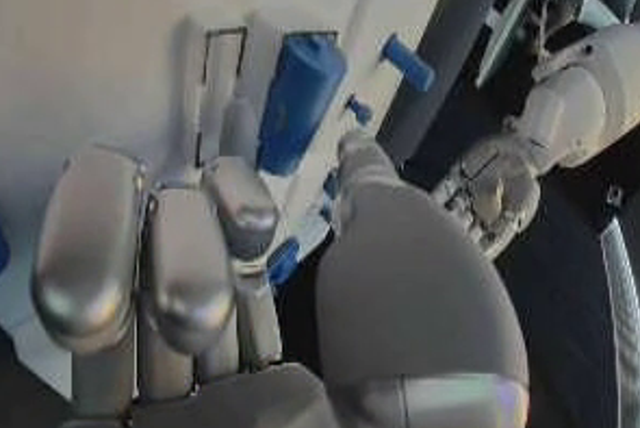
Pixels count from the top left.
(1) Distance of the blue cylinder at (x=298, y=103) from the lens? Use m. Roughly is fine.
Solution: The blue cylinder at (x=298, y=103) sits about 0.13 m away.
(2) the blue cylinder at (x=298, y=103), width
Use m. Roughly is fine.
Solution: I'd estimate 0.03 m.
